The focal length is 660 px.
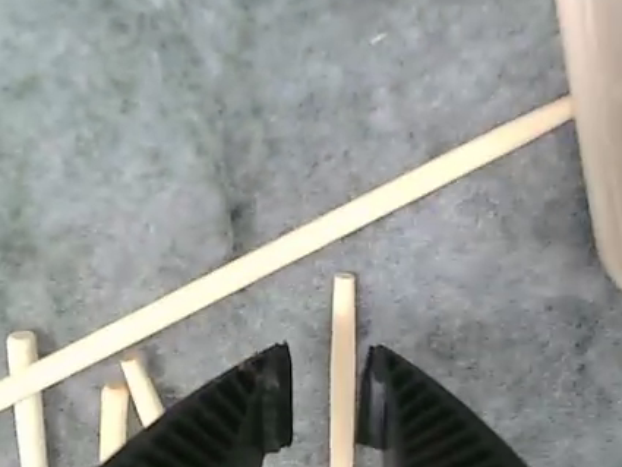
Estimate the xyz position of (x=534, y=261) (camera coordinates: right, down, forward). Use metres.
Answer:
(0.050, 0.006, 0.145)

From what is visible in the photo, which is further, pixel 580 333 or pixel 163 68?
pixel 580 333

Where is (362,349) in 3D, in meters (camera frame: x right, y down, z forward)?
(0.012, 0.027, 0.151)

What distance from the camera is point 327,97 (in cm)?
12.9

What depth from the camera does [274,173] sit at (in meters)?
0.134

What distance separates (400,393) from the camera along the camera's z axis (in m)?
0.113

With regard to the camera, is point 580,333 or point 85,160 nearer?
point 85,160

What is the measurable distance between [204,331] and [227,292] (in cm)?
1.3

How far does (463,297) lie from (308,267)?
3.6cm

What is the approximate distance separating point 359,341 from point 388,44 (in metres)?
0.065

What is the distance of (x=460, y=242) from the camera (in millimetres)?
142

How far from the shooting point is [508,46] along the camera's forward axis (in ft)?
0.417

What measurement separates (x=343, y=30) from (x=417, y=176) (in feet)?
0.105

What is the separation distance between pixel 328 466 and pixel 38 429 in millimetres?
68

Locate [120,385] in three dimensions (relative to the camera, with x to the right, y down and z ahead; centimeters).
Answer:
(-4.1, 3.3, 14.5)

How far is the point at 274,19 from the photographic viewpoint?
0.123 meters

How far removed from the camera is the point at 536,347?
0.503 ft

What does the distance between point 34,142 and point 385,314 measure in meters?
0.080

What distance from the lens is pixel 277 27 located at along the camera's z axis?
0.405 ft

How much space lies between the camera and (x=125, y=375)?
14.7 centimetres
